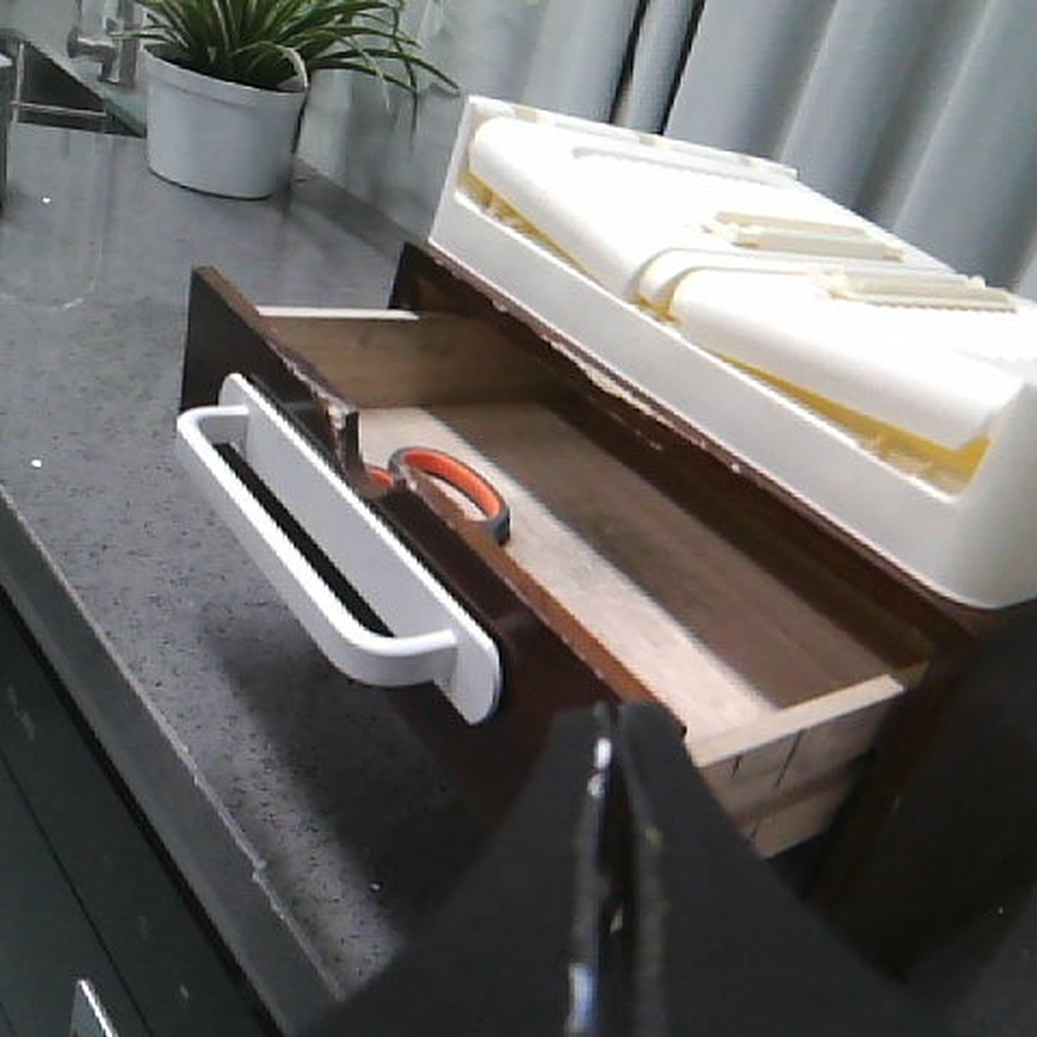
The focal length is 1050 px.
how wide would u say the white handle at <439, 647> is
3.8cm
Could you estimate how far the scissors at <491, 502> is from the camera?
46.6cm
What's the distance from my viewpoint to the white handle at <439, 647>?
30.6cm
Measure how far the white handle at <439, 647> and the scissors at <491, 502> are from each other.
16.5cm
